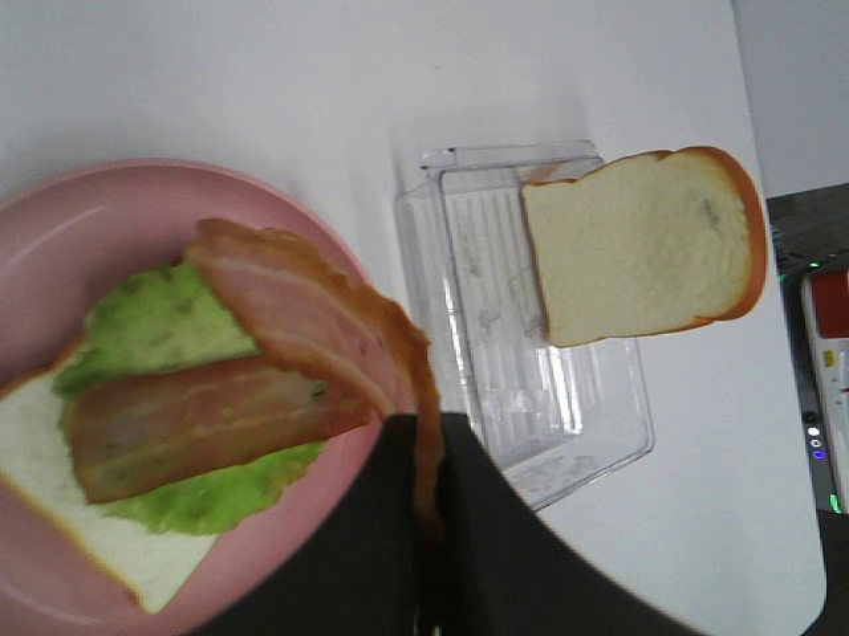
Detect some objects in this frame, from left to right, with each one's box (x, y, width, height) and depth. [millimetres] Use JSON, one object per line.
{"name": "pink plate", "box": [0, 159, 379, 477], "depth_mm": 270}
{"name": "white bread slice", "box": [0, 352, 216, 261], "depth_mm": 241}
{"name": "green lettuce leaf", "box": [54, 262, 270, 272], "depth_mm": 270}
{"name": "clear plastic container", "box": [395, 140, 259, 369], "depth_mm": 426}
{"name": "white bread slice", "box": [523, 147, 244, 200], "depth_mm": 362}
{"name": "red and white device", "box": [801, 265, 48, 237], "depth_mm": 1452}

